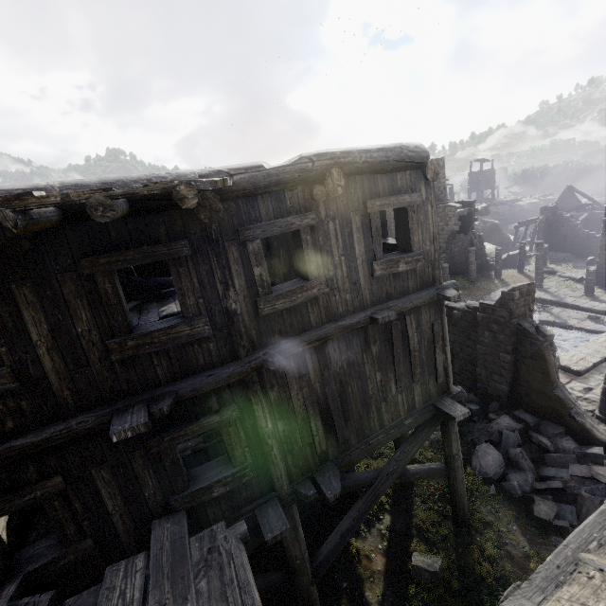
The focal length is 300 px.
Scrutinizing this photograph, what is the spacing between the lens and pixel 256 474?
17.5 feet

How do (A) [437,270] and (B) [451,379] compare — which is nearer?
(A) [437,270]

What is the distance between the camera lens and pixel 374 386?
6355mm

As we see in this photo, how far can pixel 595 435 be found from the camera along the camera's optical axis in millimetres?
9891

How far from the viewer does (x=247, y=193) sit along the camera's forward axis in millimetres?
4609

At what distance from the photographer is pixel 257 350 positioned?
5.10m

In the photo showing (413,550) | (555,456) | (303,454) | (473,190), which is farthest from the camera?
(473,190)

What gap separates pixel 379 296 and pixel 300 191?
100 inches

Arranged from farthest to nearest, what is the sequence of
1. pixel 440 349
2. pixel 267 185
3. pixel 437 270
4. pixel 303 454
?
pixel 440 349 → pixel 437 270 → pixel 303 454 → pixel 267 185

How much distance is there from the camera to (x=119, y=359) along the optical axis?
4250mm

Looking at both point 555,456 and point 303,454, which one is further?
point 555,456

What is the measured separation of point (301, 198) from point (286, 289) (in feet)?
5.00

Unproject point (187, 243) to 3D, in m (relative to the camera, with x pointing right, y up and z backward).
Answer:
(-1.65, 0.85, -4.34)

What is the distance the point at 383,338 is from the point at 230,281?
334cm

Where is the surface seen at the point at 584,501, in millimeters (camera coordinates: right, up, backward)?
(7714, -5432, -8297)

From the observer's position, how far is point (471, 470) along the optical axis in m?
10.1

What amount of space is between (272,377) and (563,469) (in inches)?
411

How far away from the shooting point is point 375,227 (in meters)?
5.66

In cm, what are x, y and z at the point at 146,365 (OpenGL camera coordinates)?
(-228, -90, -442)

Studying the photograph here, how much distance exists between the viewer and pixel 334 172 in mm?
5070

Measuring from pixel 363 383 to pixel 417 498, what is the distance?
5.95 meters

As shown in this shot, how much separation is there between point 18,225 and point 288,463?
17.3ft

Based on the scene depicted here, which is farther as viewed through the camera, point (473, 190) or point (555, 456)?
point (473, 190)
